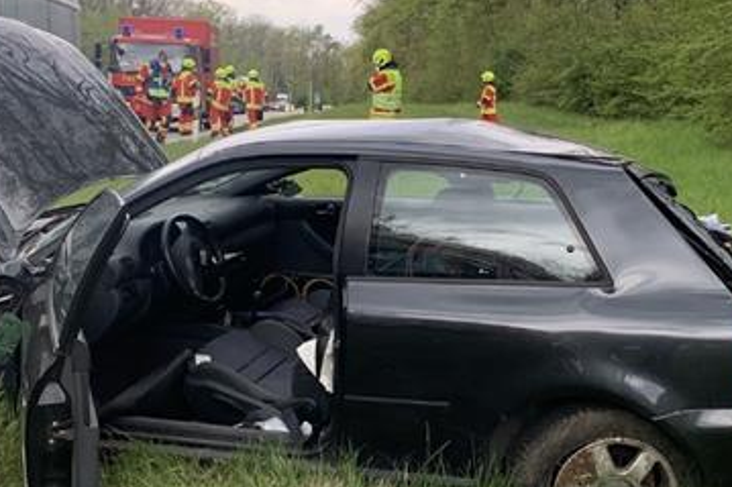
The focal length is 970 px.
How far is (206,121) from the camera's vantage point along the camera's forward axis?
25085 millimetres

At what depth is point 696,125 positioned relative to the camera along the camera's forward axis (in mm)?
18344

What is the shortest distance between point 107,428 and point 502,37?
30.1 meters

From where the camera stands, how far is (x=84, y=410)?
2911 mm

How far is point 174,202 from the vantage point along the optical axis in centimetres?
427

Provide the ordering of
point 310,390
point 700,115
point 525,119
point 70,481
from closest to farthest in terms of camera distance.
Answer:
1. point 70,481
2. point 310,390
3. point 700,115
4. point 525,119

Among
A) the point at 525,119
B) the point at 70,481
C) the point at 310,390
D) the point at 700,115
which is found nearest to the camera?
the point at 70,481

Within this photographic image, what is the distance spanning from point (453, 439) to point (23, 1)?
23.0m

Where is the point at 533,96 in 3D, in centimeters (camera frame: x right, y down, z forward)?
(517, -452, 2956)

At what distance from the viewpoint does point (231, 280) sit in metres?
4.26

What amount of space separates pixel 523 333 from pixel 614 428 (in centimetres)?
41

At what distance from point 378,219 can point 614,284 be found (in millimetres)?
784

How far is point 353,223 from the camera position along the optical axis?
3161 millimetres

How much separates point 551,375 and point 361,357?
0.60 m

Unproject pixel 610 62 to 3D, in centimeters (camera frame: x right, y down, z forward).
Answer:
(658, -487, 2565)

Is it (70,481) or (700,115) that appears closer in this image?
(70,481)

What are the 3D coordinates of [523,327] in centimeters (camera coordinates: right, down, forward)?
(48, 26, 295)

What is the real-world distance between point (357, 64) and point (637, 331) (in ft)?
192

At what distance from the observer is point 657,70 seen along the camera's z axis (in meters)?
19.5

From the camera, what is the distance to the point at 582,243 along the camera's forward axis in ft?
9.91

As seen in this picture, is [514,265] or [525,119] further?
[525,119]

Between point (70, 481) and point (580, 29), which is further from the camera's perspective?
point (580, 29)

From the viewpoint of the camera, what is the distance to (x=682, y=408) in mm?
2821
